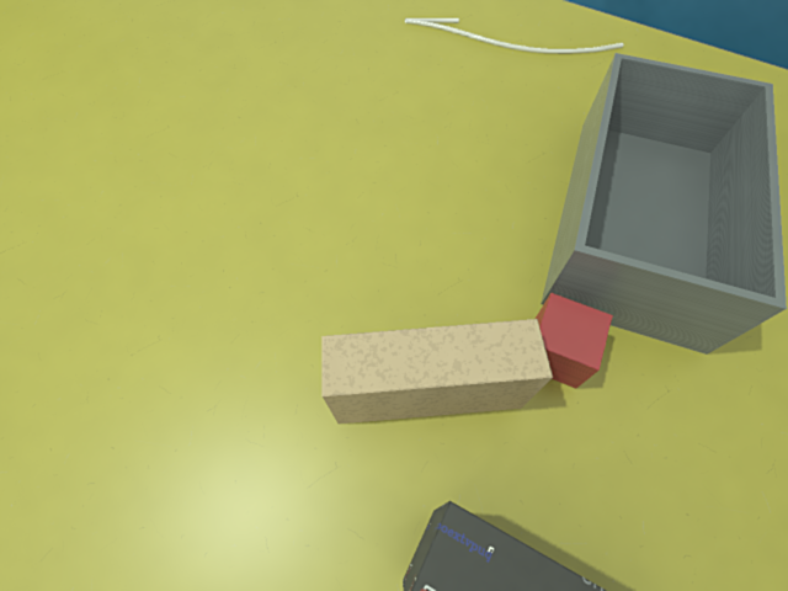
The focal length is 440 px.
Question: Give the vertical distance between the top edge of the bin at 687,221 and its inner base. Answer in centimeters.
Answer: 7.9 cm

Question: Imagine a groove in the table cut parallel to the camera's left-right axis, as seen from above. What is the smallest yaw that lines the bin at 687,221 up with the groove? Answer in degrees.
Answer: 70 degrees

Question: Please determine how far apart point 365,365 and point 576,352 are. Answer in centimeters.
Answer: 15.5 cm

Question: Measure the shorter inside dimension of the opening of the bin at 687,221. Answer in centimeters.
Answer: 12.6 cm

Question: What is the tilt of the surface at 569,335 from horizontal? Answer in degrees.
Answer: 0 degrees

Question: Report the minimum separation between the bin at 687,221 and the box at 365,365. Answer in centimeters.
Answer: 6.1 cm

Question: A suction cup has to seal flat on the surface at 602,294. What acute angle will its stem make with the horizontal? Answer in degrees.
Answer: 0 degrees

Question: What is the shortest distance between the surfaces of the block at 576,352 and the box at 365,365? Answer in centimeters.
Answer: 0.5 cm

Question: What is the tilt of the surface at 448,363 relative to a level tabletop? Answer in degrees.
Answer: 0 degrees

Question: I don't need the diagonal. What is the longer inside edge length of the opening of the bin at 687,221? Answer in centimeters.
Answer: 22.9 cm

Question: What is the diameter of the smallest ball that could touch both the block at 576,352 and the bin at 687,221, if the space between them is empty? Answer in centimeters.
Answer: 1.6 cm

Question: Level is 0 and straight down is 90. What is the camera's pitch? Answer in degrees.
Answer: 62 degrees

